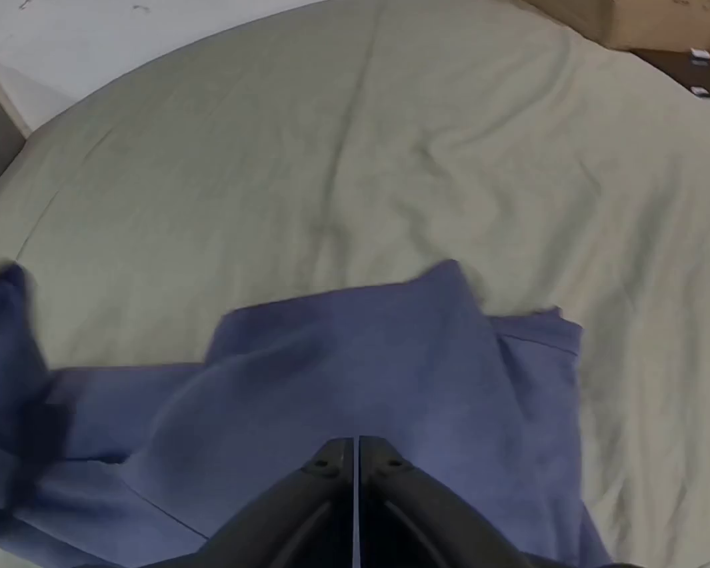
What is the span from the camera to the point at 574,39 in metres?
0.45

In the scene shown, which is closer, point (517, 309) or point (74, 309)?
point (517, 309)

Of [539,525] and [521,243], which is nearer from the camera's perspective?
[539,525]

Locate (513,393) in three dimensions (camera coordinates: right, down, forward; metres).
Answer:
(0.078, 0.054, 0.171)

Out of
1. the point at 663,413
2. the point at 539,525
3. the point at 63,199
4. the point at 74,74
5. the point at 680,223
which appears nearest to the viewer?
the point at 539,525

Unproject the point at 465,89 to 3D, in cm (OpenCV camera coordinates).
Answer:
(12.6, -22.4, 38.7)

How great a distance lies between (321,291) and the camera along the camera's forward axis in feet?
0.84

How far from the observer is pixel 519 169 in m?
0.29

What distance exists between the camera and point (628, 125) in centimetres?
30.9

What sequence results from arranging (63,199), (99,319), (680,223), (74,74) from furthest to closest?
(74,74)
(63,199)
(99,319)
(680,223)

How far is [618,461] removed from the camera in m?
0.15

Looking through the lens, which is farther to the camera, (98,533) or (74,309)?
(74,309)

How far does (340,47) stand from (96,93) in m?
0.81

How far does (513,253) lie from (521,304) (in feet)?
0.14

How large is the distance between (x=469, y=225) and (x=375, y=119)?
0.593 ft

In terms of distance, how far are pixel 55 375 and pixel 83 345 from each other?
0.129 feet

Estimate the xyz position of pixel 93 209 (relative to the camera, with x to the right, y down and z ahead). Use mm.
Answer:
(-339, -98, 411)

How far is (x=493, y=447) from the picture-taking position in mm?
157

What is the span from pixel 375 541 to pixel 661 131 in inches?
17.76

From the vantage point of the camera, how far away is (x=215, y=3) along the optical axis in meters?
0.79

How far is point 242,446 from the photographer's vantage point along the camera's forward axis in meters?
0.18

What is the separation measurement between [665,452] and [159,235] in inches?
17.10

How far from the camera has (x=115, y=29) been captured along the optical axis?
2.540ft
